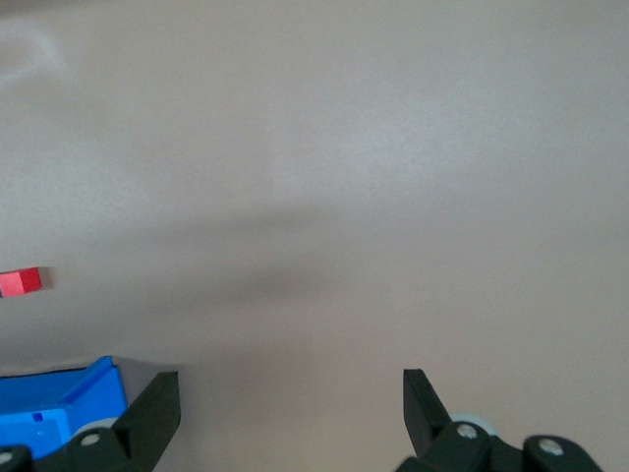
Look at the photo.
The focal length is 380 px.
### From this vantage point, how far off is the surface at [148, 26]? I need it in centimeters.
about 54.2 centimeters

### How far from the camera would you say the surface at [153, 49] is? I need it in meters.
about 0.547 meters

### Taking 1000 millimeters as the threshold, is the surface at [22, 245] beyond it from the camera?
no

